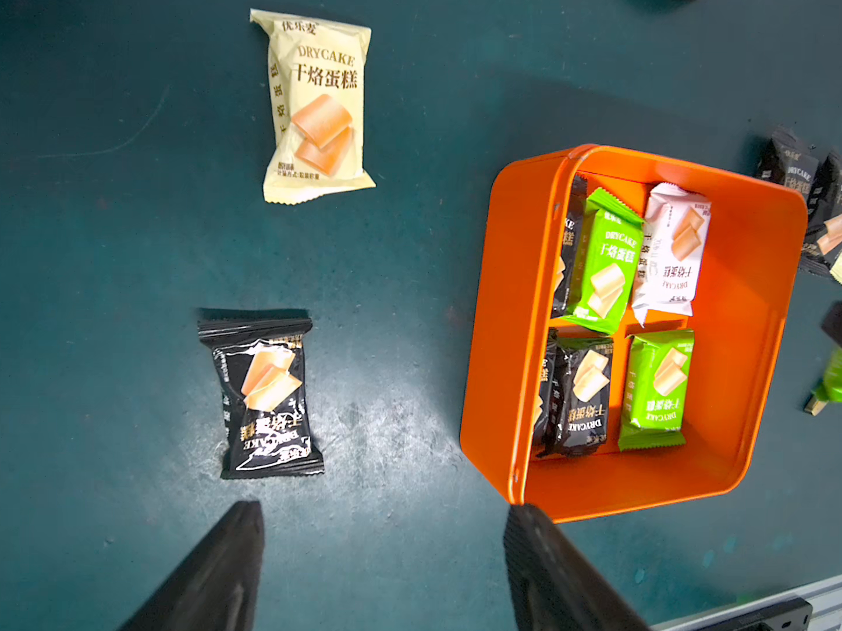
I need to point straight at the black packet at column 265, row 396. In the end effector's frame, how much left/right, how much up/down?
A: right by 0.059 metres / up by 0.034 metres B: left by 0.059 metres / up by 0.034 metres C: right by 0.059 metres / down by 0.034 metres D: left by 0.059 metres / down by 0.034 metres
D
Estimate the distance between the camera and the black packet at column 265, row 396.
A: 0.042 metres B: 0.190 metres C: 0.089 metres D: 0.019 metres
B
